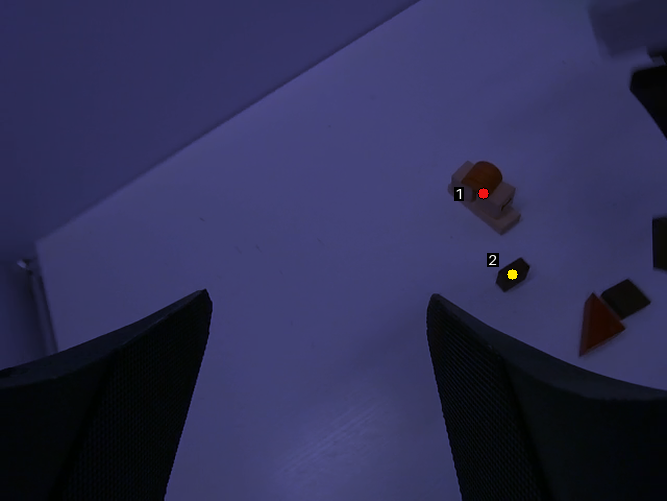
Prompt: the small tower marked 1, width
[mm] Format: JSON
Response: {"result_mm": 52}

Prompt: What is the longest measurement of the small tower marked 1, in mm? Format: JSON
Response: {"result_mm": 89}

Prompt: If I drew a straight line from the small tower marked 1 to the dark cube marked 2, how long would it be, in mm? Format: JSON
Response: {"result_mm": 95}

